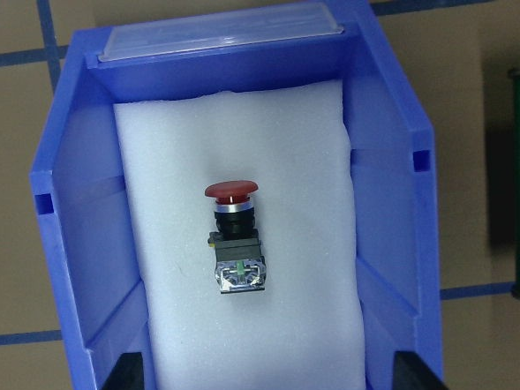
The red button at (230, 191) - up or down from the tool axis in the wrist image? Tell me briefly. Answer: The gripper should go up.
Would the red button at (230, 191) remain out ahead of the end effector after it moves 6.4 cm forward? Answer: Yes.
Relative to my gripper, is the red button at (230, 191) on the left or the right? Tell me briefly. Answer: My answer: left.
